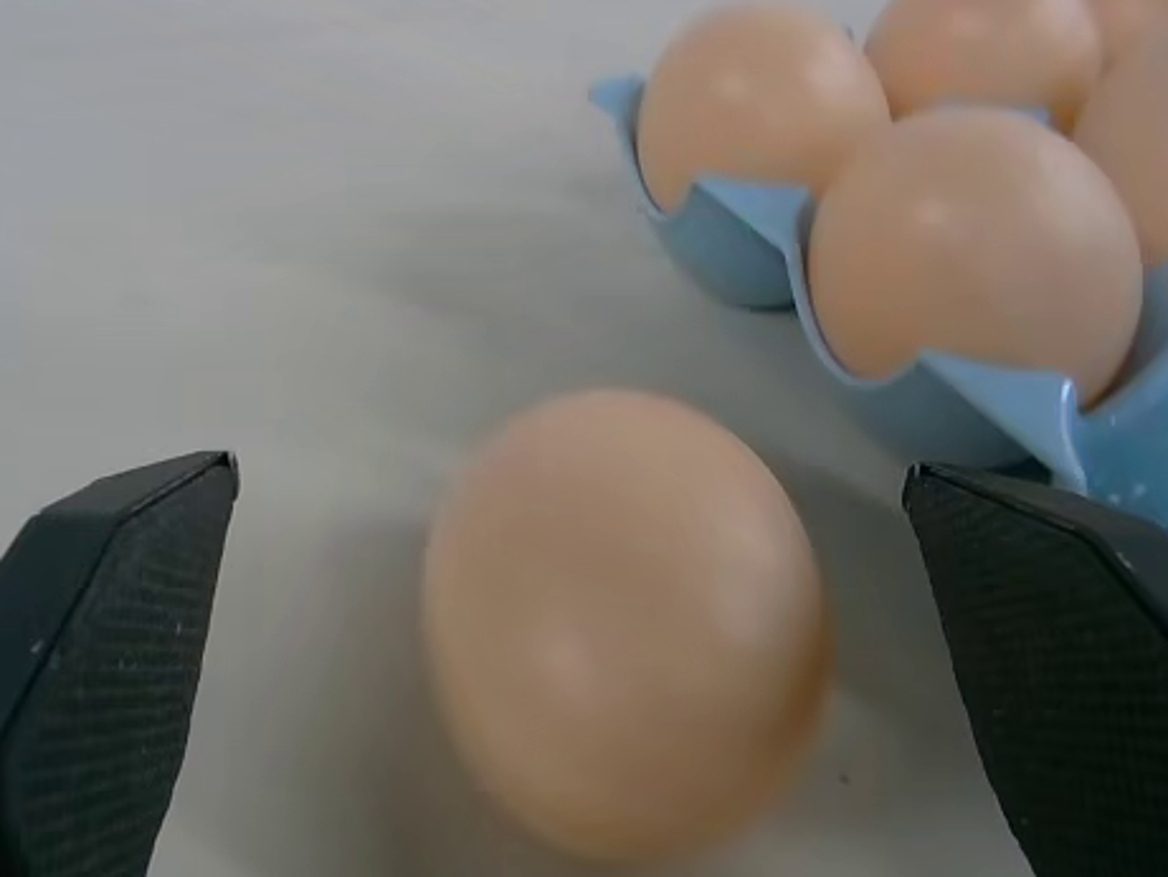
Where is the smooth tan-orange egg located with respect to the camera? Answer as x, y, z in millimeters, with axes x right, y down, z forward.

11, 17, 89

